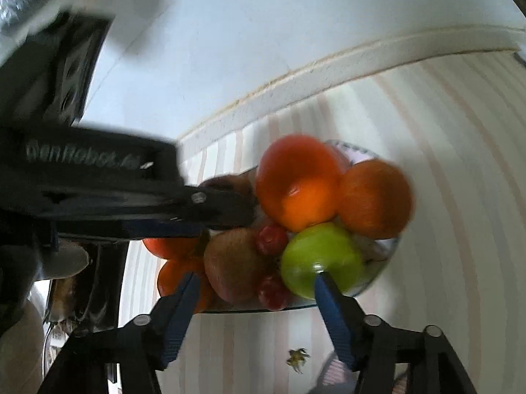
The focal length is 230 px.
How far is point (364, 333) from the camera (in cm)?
7.0
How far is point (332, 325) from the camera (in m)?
0.09
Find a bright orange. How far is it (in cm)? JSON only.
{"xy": [299, 173], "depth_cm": 15.5}
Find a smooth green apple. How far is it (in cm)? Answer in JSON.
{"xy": [323, 247], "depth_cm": 13.8}
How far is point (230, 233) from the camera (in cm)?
18.8
